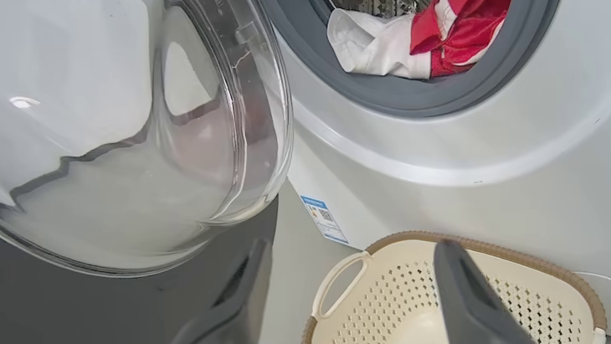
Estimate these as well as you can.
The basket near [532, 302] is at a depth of 42 cm.
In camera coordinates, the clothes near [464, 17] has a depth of 40 cm.
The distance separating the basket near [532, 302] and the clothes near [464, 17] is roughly 31 cm.
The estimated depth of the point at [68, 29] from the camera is 24 cm.
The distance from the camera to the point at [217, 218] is 29 cm.
